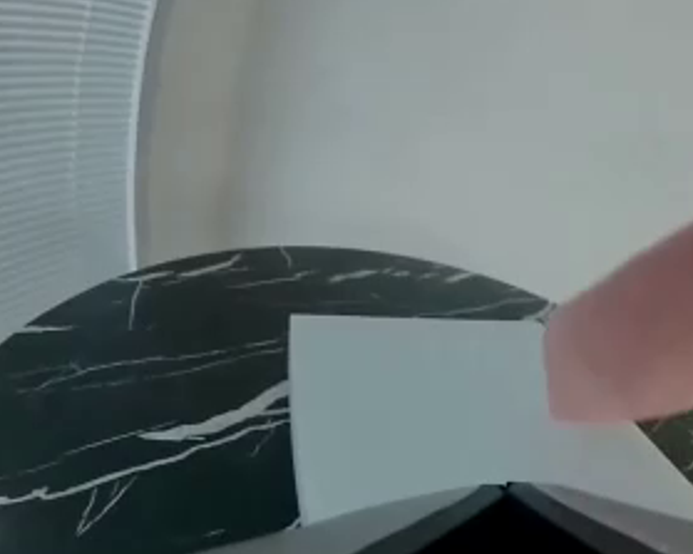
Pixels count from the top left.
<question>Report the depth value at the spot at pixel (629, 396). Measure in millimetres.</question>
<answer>About 160 millimetres.</answer>
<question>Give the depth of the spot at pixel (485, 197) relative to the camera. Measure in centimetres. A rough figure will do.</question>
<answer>About 81 centimetres.</answer>
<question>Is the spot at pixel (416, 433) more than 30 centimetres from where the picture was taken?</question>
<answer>No.</answer>
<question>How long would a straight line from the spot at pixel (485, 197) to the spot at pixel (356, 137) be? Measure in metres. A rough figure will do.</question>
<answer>About 0.37 metres.</answer>
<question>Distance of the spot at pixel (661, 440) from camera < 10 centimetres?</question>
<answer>No.</answer>
